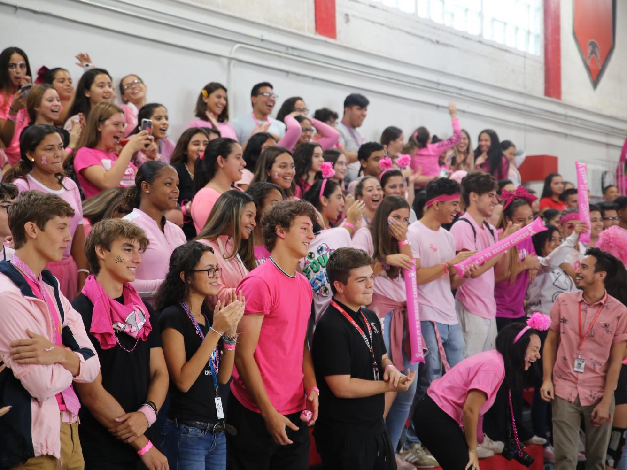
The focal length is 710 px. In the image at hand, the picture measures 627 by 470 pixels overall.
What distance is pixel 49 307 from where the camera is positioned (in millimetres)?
2662

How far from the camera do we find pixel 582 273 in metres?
5.23

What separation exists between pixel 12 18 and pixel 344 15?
4.86 m

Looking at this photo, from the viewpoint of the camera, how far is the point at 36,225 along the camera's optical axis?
2.71 m

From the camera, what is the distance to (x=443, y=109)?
11275 millimetres

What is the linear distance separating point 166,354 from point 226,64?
5498 millimetres

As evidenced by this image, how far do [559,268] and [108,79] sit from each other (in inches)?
165

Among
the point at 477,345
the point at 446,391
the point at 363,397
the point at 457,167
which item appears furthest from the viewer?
the point at 457,167

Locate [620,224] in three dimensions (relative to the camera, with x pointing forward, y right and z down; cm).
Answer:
(863, 371, -13)

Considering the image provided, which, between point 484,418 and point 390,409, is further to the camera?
point 484,418

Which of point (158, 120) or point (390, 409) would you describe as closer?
point (390, 409)

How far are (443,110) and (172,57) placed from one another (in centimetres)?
521

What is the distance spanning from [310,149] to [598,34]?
35.9 ft

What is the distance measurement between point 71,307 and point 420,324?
2495 millimetres

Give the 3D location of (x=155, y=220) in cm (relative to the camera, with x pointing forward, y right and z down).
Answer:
(385, -86, -8)

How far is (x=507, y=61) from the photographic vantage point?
41.5ft

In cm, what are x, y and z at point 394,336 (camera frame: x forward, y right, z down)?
(469, 54, 67)

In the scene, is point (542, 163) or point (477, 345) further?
point (542, 163)

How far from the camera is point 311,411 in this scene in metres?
3.53

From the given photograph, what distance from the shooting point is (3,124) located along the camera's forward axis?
5131mm

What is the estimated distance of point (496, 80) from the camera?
40.9ft

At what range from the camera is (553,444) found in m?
5.12

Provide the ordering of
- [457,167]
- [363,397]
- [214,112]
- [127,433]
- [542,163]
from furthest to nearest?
[542,163] → [457,167] → [214,112] → [363,397] → [127,433]
